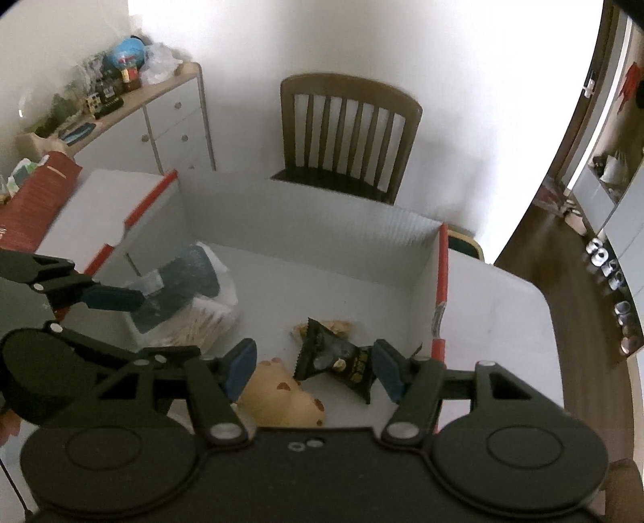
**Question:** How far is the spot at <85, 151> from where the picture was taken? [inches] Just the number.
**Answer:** 21

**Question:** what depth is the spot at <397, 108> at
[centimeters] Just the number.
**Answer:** 75

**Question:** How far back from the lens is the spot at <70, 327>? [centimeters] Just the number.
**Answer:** 18

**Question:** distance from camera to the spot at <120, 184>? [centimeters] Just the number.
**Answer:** 44

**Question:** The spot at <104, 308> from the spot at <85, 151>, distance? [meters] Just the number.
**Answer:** 0.64

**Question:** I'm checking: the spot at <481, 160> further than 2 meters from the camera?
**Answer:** Nope.

